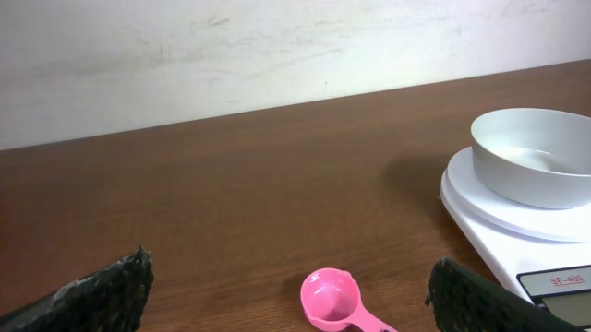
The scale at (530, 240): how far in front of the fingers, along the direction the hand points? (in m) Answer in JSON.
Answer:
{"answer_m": 0.126}
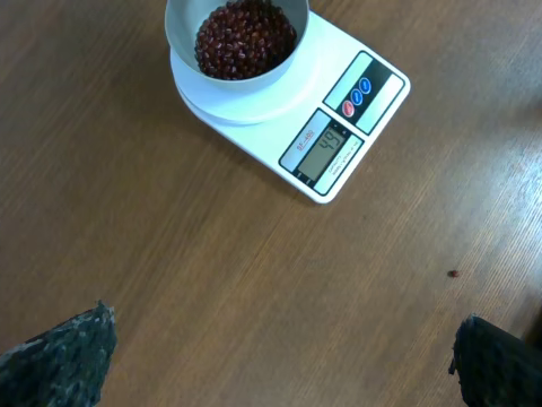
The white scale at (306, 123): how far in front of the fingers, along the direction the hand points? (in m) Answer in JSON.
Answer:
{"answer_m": 0.277}
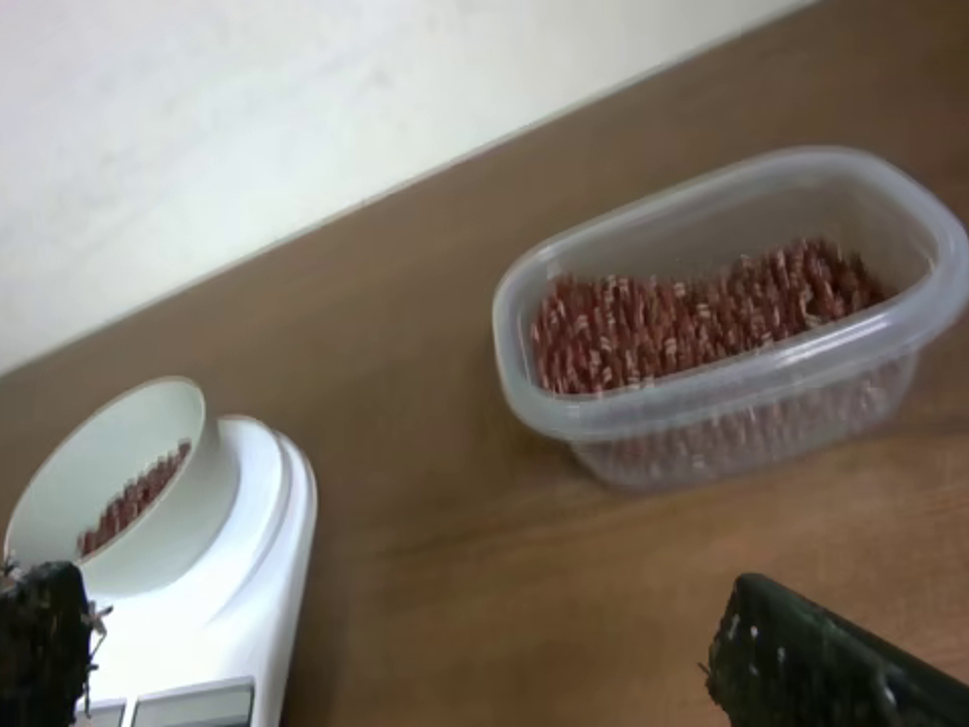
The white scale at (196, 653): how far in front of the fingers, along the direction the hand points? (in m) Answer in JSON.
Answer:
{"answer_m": 0.144}
